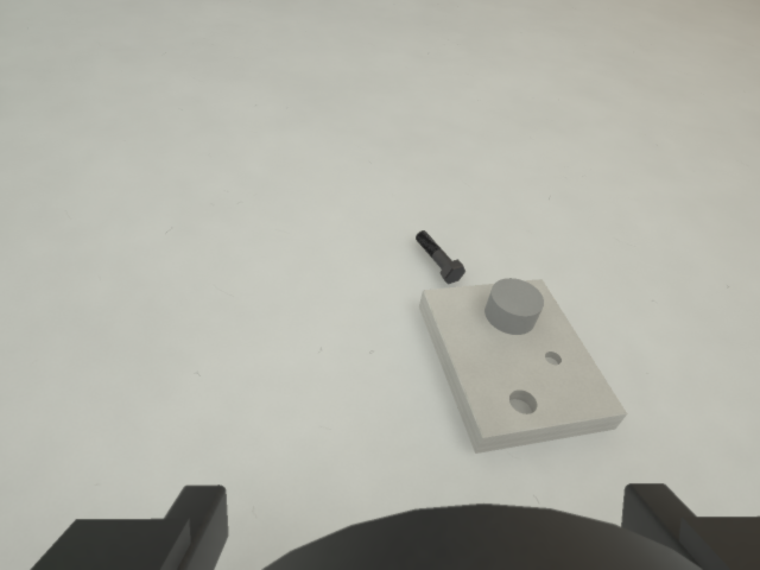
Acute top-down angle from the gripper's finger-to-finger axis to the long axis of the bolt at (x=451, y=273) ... 62 degrees
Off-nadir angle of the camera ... 46 degrees
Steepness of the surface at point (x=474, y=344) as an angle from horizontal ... 0 degrees
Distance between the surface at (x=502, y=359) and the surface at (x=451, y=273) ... 2 inches
